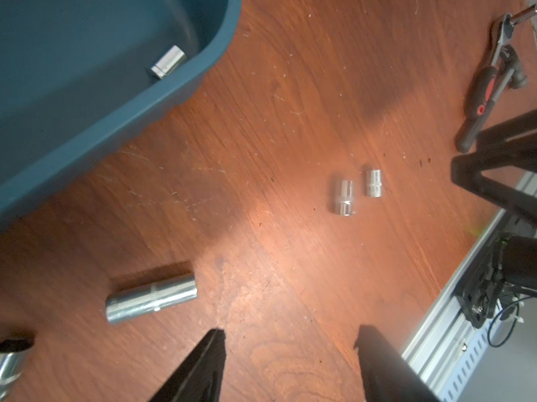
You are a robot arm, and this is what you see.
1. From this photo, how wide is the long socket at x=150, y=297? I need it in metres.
Best guess: 0.016 metres.
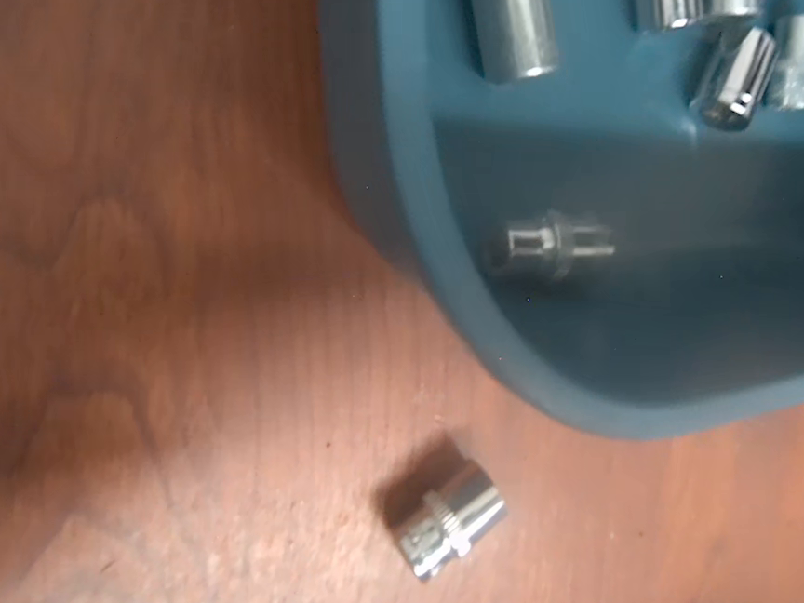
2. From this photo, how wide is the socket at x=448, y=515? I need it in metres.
Best guess: 0.015 metres.
